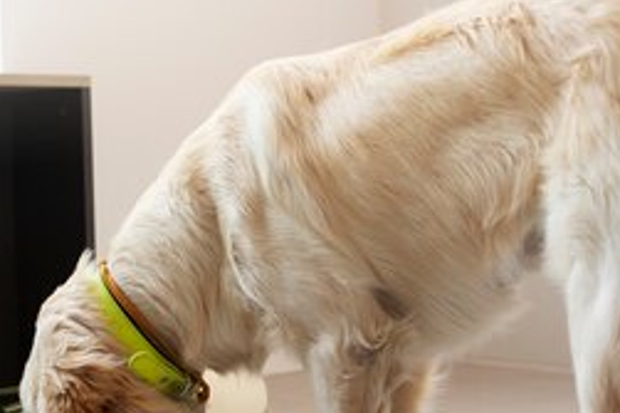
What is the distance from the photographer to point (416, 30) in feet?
8.24

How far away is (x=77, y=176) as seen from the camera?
421cm

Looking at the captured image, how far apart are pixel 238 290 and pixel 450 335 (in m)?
0.41

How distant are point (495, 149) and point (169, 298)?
0.74 metres

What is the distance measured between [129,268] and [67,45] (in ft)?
7.52

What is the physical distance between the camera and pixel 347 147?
8.14 feet

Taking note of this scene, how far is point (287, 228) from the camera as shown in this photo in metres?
2.53

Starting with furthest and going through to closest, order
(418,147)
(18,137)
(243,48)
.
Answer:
(243,48), (18,137), (418,147)

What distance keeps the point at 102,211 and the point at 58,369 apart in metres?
2.37

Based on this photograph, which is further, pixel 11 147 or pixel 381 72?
pixel 11 147

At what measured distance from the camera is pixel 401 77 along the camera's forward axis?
2459 mm

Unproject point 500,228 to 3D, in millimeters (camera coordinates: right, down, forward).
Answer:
(310, 37, 2315)

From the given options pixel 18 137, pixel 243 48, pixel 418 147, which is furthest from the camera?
pixel 243 48

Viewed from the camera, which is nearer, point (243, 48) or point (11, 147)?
point (11, 147)

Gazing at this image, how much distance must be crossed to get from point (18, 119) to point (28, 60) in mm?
308

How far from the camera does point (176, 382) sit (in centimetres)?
270

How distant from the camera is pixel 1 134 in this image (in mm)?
4556

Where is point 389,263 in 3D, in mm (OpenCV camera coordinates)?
(139, 100, 2483)

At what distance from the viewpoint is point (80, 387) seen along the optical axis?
8.57 ft

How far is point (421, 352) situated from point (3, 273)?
7.70 ft

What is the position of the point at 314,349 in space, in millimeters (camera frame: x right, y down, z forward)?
(9, 261, 2566)

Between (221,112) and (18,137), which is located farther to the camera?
(18,137)

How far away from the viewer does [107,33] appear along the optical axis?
5.00m
